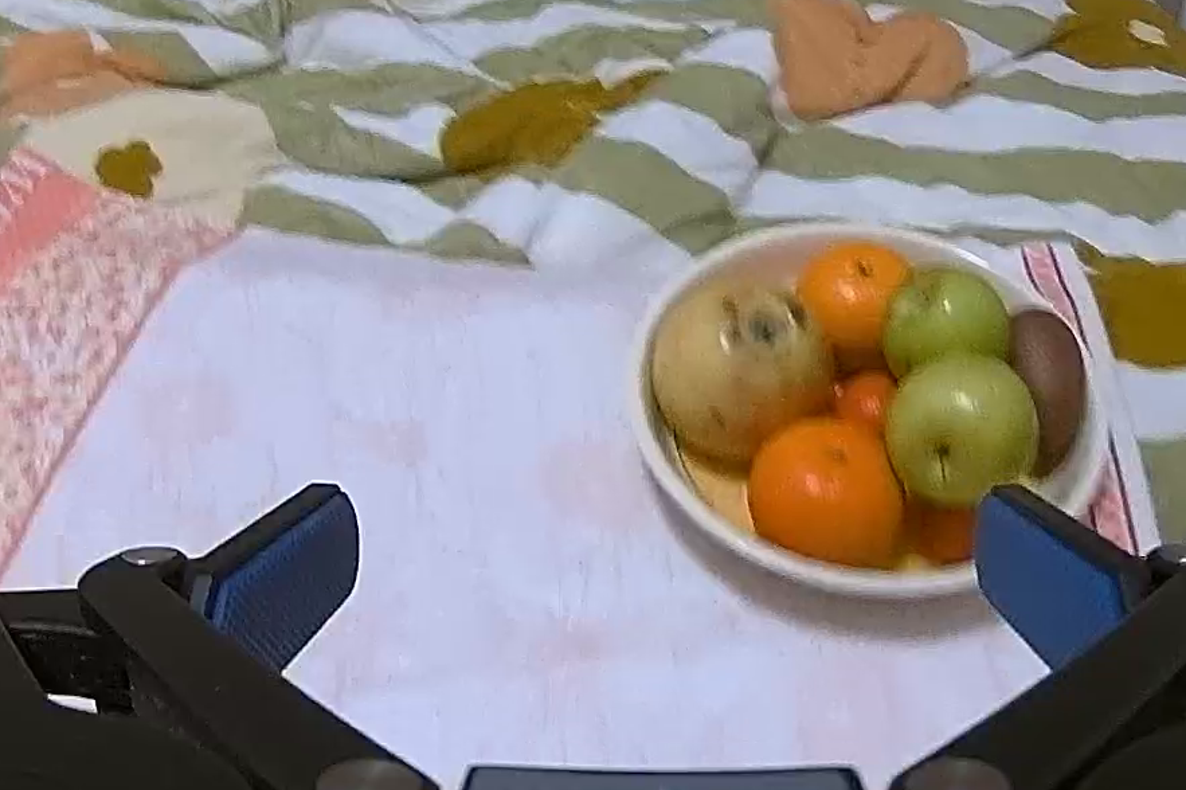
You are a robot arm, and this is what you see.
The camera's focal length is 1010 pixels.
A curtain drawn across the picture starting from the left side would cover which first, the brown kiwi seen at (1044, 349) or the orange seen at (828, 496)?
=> the orange
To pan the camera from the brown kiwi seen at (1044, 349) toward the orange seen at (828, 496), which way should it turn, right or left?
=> left
